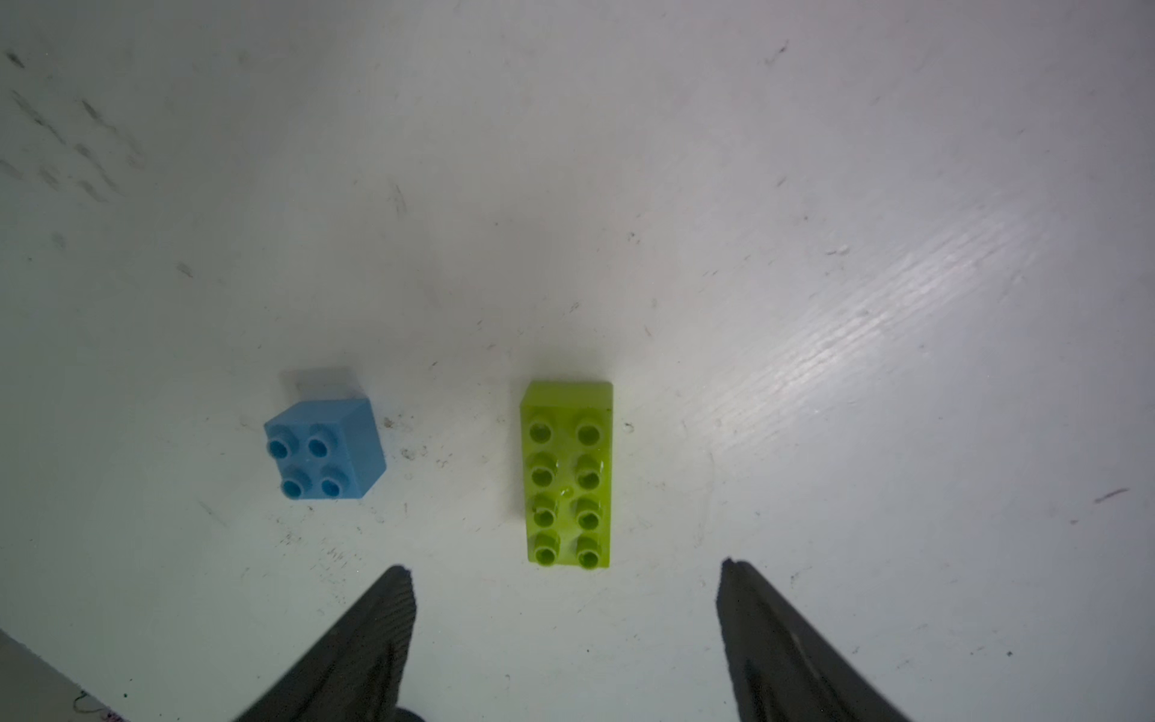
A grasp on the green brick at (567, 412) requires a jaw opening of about 3 centimeters.
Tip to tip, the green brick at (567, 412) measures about 6 centimeters.
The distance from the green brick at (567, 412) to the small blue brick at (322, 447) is 9 centimeters.
